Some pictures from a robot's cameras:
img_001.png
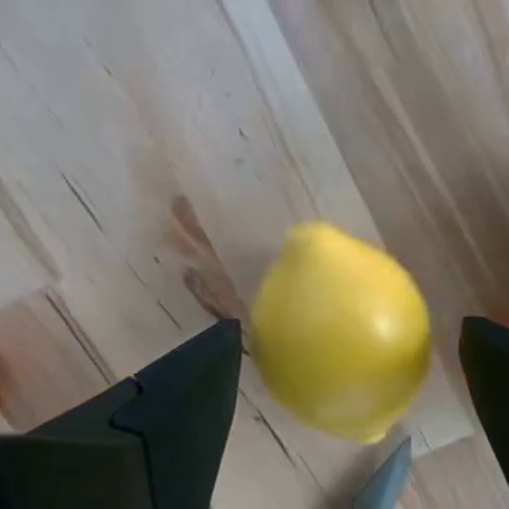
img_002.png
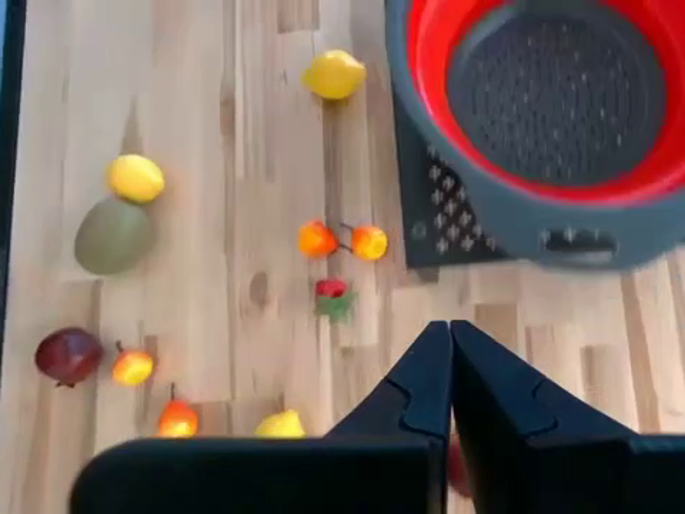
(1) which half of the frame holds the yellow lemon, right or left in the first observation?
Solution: Right.
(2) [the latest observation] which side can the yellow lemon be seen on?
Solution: Left.
